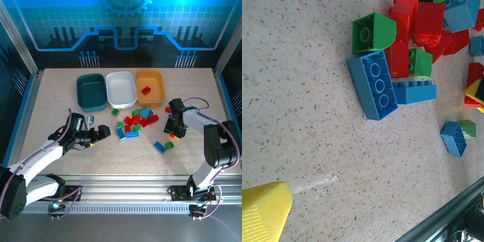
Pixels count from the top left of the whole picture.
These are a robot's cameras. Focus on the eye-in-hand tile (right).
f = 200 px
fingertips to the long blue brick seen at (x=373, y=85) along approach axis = 0.117 m.
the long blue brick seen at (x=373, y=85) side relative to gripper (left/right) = Left.
